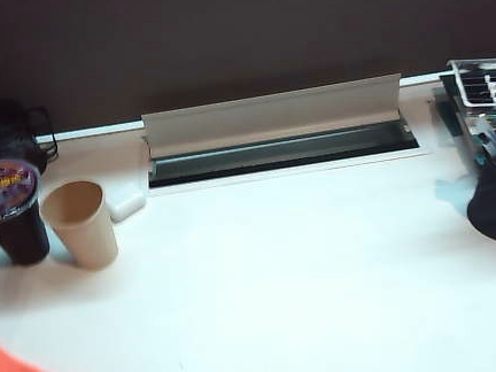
the paper cup @ (76, 212) longest dimension ... 0.104 metres.
the paper cup @ (76, 212) width across ... 0.059 metres.
